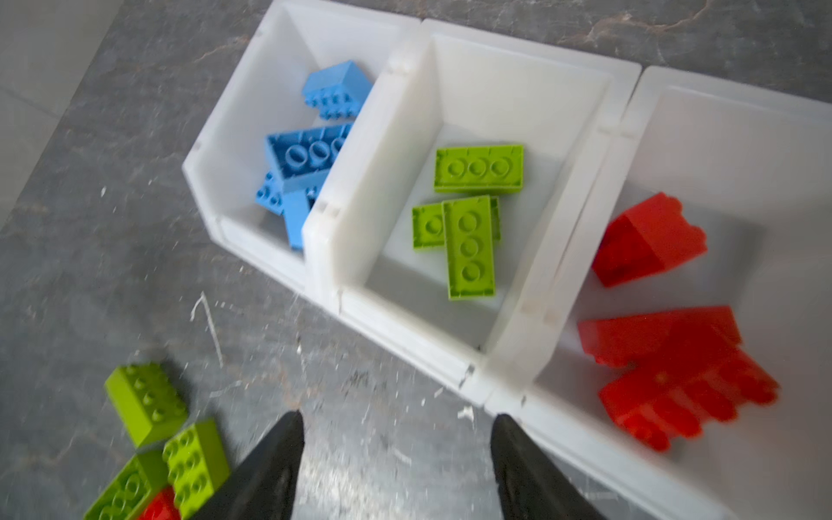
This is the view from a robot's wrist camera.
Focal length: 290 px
The vertical direction in the picture that takes the lime green brick located at (195, 456) to the blue brick located at (336, 89) is up.
The gripper lines up with the lime green brick located at (195, 456) by moving to the left.
Left/right direction to push the lime green brick located at (195, 456) to the blue brick located at (336, 89): right.
